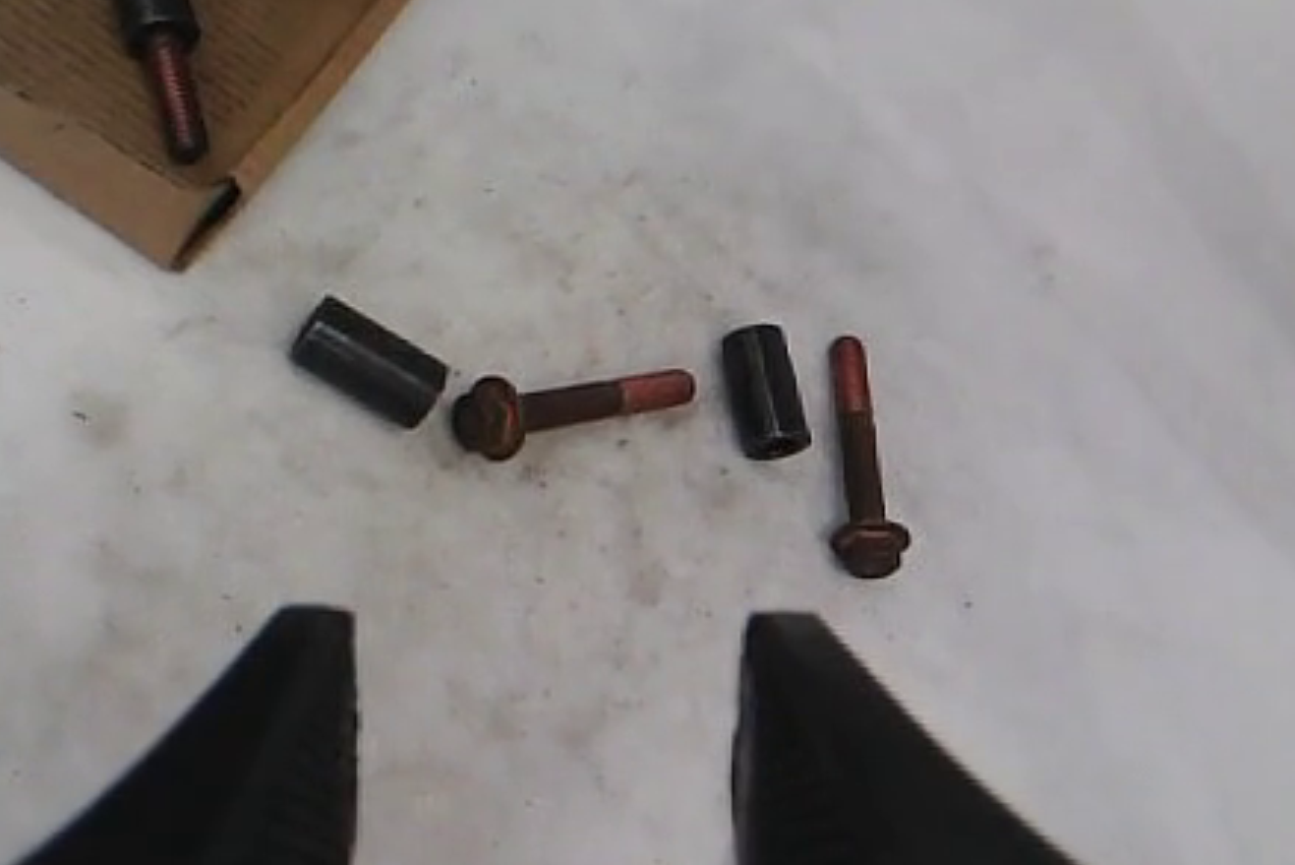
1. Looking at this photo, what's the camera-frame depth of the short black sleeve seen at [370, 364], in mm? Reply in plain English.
Relative to the camera, the short black sleeve seen at [370, 364] sits at a depth of 330 millimetres.
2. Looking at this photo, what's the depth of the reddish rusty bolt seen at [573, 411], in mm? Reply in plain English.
Relative to the camera, the reddish rusty bolt seen at [573, 411] sits at a depth of 359 millimetres.
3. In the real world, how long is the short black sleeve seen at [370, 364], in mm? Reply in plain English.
The estimated length of the short black sleeve seen at [370, 364] is 35 millimetres.
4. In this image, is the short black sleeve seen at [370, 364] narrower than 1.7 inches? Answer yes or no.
yes
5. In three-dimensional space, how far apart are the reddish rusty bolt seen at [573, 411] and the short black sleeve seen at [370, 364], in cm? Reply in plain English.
The straight-line distance between the reddish rusty bolt seen at [573, 411] and the short black sleeve seen at [370, 364] is 6 centimetres.
